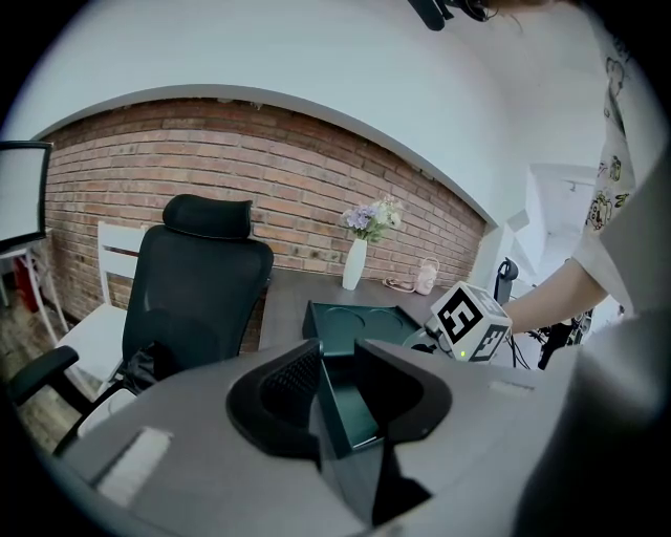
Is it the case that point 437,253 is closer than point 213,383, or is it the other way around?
point 213,383

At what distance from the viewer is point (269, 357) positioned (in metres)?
0.077

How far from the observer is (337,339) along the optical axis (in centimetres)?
24.0

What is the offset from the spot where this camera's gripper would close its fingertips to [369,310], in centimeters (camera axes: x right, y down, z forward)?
(6.3, 5.5, 24.2)

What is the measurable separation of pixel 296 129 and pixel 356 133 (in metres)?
0.256

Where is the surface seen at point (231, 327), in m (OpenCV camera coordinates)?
(-0.294, 0.176, 0.369)

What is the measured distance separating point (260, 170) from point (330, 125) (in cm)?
36.0

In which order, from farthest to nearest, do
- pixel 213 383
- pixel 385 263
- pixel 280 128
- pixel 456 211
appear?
1. pixel 456 211
2. pixel 385 263
3. pixel 280 128
4. pixel 213 383

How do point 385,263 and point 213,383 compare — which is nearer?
point 213,383

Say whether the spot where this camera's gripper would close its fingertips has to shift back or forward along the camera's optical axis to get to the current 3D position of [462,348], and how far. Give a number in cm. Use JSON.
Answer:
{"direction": "forward", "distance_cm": 2.7}

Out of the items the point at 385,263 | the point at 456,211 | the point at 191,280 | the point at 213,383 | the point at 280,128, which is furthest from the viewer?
the point at 456,211

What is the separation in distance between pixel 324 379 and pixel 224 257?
0.445 metres

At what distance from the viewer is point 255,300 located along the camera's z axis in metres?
0.413

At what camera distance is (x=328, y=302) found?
0.495 metres

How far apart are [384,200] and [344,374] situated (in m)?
0.520

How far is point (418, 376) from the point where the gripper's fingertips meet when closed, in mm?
66

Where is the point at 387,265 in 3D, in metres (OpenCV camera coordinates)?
(0.278, 0.011, 0.878)

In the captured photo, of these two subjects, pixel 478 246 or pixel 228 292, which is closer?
pixel 228 292

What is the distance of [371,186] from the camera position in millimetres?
708

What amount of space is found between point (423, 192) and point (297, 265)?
812 millimetres

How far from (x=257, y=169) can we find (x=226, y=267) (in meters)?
0.399

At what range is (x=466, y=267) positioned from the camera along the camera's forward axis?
1.227 meters

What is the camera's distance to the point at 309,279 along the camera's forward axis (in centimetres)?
64.3

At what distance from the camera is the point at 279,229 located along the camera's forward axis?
24.76 inches

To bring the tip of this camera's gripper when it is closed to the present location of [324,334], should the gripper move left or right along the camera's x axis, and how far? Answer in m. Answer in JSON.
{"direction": "left", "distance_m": 0.031}

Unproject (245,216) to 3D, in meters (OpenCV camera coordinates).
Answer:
(-0.278, -0.142, 0.427)

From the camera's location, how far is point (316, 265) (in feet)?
2.399
